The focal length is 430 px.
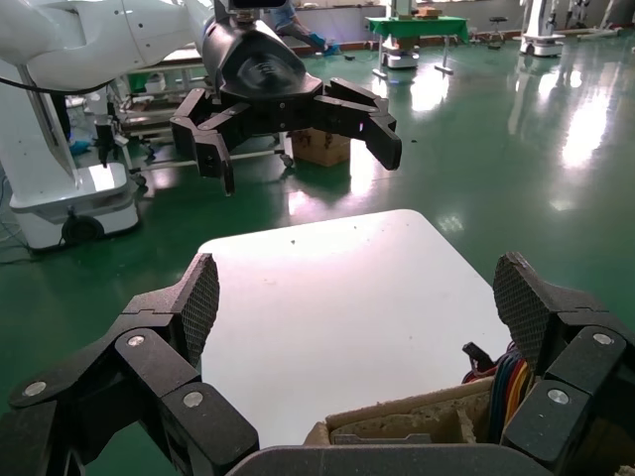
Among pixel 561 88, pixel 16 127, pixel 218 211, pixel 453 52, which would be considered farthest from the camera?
pixel 453 52

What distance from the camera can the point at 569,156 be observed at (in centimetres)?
311.1

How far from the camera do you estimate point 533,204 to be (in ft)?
8.365

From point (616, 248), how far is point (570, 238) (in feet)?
0.713

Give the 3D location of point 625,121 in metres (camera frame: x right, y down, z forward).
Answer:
(2.678, -1.014, 3.688)

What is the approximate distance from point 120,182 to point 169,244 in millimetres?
382

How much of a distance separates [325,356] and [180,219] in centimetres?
194.0

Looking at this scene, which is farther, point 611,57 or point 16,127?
point 611,57

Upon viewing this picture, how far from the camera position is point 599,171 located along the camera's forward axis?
2.887 m

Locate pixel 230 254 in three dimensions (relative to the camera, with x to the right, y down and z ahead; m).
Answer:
(-0.202, 0.038, 1.014)

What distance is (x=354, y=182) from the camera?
2.841 metres

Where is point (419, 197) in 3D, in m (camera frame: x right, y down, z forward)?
(0.624, -0.246, 2.650)

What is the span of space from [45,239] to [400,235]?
1.944 m

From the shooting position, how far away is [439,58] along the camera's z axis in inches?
240.35

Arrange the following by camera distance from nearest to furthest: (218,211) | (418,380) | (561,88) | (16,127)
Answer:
(418,380) < (16,127) < (218,211) < (561,88)

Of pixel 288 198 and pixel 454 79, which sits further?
pixel 454 79

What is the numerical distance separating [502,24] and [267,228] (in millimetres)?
6795

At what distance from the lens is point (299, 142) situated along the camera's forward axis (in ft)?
10.079

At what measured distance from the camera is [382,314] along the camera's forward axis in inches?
32.49

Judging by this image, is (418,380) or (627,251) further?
(627,251)

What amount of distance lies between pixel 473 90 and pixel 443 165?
2.083 meters

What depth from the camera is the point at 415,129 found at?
367.2 centimetres

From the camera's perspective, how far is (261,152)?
322.9 centimetres
